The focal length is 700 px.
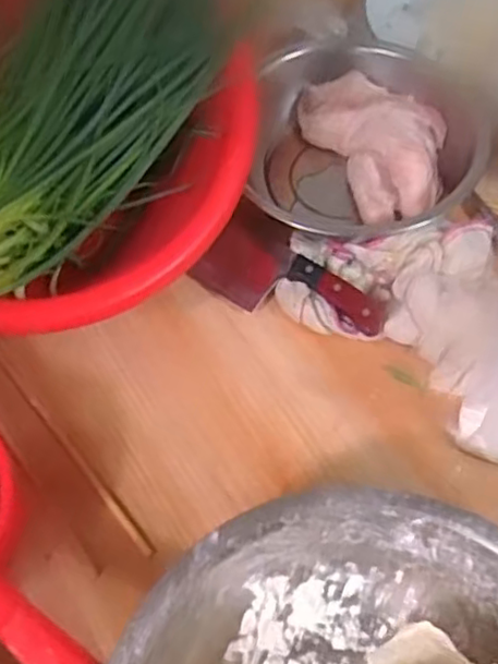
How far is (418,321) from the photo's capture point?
67.1 cm

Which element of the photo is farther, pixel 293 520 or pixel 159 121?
pixel 159 121

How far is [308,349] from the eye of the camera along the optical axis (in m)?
0.704

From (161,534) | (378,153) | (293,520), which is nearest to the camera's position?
(293,520)

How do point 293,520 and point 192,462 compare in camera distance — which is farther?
point 192,462

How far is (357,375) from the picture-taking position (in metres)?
0.694

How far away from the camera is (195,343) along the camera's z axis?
0.696 meters

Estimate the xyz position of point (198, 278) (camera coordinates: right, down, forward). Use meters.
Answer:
(-0.053, -0.056, 0.733)

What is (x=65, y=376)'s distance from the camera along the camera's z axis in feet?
2.194

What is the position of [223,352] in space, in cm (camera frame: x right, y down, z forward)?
(-2.5, 2.1, 69.5)

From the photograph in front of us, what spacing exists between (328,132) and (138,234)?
258 millimetres

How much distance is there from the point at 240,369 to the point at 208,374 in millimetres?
32

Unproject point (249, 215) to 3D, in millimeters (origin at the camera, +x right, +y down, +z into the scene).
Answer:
(0, -131, 786)

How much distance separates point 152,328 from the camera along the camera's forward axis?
0.698 m

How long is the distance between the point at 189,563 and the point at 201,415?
0.190 metres

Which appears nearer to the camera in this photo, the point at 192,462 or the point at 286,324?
the point at 192,462

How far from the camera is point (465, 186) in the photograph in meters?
0.713

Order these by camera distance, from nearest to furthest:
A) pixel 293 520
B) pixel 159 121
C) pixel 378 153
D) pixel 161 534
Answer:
pixel 293 520 < pixel 161 534 < pixel 159 121 < pixel 378 153

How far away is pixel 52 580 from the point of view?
1.933 ft

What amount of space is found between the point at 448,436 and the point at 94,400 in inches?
13.23

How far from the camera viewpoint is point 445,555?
0.543 m

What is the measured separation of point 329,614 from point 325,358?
24.0 centimetres
